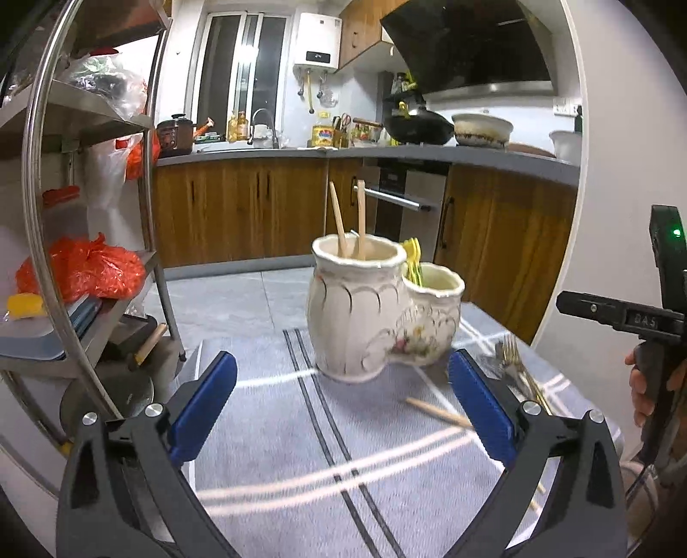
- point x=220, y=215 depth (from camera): 144.0 centimeters
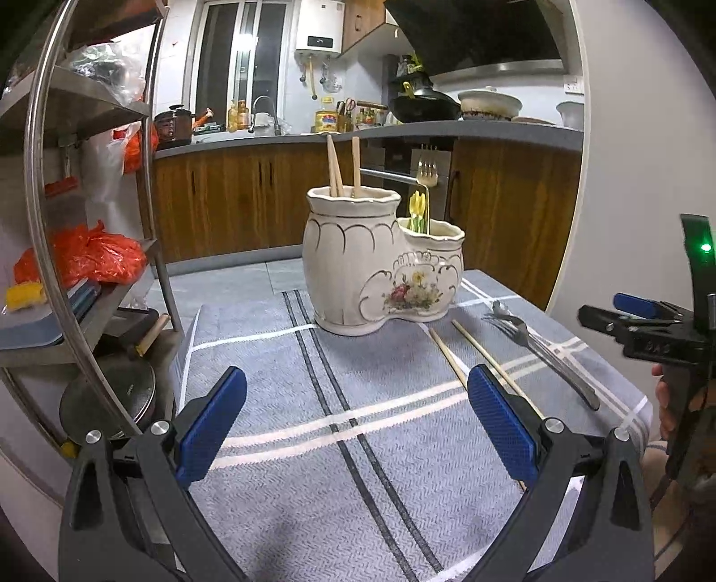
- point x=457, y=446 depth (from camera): 16.0 centimeters
